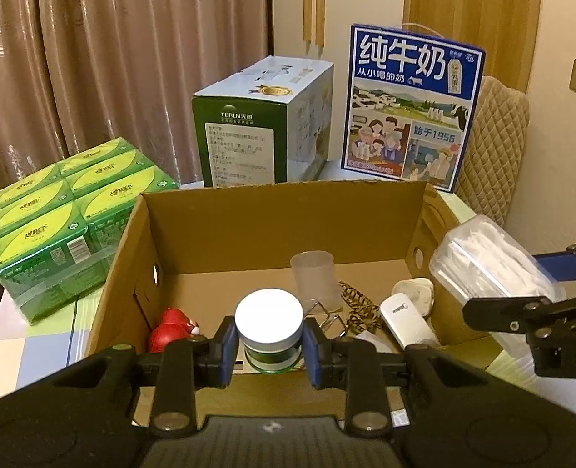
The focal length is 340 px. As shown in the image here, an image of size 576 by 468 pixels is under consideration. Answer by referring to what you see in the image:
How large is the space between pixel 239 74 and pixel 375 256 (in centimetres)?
32.8

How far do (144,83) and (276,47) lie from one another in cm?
53.1

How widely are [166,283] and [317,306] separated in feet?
0.630

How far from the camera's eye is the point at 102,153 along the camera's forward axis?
49.4 centimetres

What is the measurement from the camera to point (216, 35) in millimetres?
1129

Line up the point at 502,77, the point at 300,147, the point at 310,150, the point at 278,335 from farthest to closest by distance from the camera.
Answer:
the point at 502,77 → the point at 310,150 → the point at 300,147 → the point at 278,335

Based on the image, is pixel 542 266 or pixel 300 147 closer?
pixel 542 266

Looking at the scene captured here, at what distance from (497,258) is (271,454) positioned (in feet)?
0.569

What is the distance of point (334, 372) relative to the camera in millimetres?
102

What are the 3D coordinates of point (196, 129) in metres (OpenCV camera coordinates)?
(-0.117, -0.136, 0.414)

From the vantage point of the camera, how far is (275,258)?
427 mm

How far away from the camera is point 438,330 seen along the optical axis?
1.137ft

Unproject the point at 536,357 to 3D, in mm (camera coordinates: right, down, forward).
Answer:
(101, 49, 102)

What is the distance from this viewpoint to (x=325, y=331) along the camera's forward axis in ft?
1.193

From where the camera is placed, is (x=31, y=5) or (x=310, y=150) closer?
(x=310, y=150)

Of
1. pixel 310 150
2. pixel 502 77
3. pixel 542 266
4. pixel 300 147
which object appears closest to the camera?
pixel 542 266

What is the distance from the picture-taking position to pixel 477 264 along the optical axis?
166 mm

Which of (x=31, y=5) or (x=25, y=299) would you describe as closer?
(x=25, y=299)

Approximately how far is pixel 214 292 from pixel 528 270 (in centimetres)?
34.1

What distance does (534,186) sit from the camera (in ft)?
2.651

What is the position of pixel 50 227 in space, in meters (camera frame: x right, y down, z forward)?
(-0.294, -0.009, 0.345)

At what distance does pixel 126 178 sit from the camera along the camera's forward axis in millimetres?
431

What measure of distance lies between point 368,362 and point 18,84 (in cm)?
149.8
